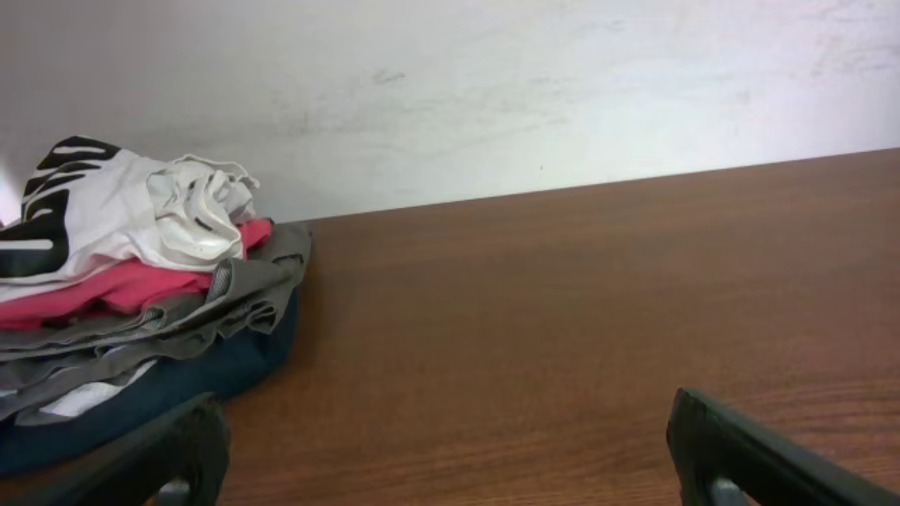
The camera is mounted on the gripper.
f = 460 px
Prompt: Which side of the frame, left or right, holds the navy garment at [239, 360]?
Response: Left.

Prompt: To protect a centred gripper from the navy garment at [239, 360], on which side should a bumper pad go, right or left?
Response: Left.

